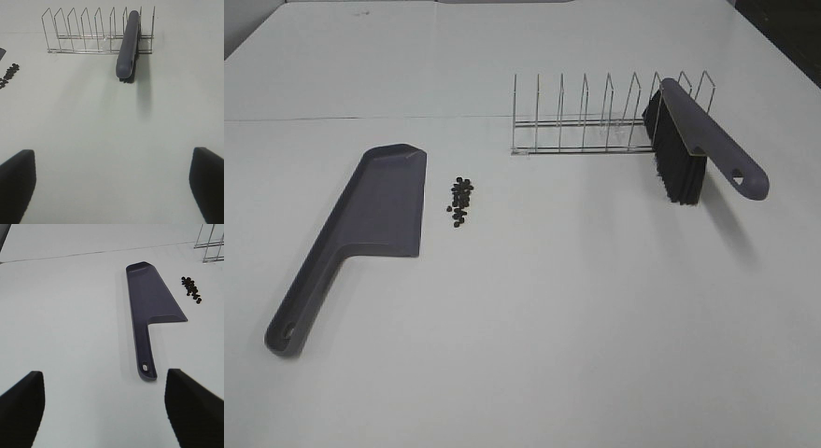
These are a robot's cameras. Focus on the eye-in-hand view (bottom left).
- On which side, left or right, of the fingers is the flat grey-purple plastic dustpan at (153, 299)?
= right
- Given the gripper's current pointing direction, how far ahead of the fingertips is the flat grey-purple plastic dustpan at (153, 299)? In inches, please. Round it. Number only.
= 15
